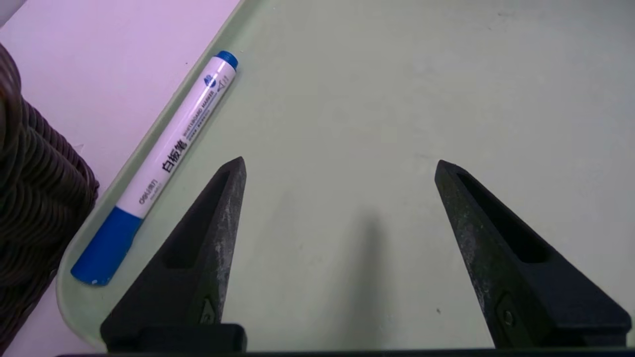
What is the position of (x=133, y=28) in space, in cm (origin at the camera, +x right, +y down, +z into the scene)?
(-13.1, -10.9, 22.5)

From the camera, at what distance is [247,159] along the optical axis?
185 mm

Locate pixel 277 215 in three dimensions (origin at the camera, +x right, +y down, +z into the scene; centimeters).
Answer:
(-2.2, 1.9, 17.4)

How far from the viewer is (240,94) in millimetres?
199

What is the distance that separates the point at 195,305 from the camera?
6.9 cm

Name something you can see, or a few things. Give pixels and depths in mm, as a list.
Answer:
- white whiteboard marker (169, 158): 177 mm

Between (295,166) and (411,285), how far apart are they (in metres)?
0.087

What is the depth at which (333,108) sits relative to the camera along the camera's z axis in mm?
191

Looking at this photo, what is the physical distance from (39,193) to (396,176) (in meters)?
0.165

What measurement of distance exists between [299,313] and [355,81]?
0.135 meters

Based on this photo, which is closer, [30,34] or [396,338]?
[396,338]

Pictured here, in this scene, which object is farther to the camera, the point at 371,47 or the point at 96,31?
the point at 96,31

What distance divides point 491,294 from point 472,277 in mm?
11

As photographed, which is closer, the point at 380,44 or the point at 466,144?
the point at 466,144

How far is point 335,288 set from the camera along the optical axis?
16.0 centimetres

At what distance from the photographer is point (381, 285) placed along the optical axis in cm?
15.8

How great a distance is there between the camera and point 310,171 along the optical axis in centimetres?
18.0

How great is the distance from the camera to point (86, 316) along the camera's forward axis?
161 millimetres
